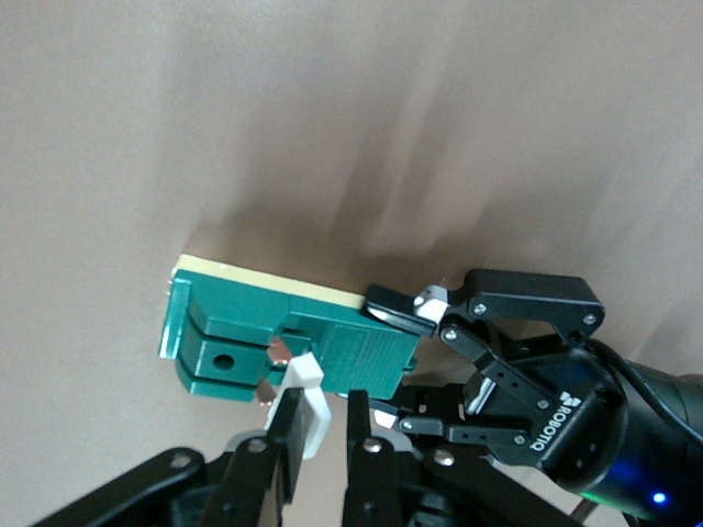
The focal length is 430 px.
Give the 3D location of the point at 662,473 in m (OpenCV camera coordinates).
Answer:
(0.135, 0.091, 0.184)

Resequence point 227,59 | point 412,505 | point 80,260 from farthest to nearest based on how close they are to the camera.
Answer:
point 80,260, point 227,59, point 412,505

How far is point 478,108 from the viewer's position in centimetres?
19.1

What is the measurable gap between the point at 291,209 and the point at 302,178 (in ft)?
0.05

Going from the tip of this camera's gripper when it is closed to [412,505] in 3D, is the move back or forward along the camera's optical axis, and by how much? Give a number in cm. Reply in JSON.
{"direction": "back", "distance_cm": 5.7}

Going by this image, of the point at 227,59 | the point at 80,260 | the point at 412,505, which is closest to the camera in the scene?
the point at 412,505

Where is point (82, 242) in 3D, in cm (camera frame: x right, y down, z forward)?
(-12.4, -1.1, 19.3)

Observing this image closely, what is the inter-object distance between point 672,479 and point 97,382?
281mm

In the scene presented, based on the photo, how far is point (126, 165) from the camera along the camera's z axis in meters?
0.18

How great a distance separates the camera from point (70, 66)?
0.535 feet

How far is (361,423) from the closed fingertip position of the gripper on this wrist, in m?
0.03

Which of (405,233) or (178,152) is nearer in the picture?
(178,152)

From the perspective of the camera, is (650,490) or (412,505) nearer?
(412,505)

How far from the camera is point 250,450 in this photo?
0.12 meters

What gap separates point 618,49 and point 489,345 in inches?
5.75

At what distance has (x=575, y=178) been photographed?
21.3cm

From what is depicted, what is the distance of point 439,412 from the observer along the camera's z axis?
0.23 m

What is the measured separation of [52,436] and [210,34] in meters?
0.23

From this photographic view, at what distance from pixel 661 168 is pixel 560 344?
10.8 cm

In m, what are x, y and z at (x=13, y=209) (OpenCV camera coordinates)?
(-0.148, -0.024, 0.183)

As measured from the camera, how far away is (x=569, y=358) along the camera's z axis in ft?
0.65

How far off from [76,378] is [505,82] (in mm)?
259

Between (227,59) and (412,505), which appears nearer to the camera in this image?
(412,505)

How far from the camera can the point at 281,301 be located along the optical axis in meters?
0.19

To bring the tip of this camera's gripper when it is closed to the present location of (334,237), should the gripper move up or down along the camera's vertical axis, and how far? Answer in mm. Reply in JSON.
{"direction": "up", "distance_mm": 73}

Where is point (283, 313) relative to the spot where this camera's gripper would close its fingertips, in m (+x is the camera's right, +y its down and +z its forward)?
(-0.020, -0.039, 0.021)

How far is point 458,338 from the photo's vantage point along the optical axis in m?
0.20
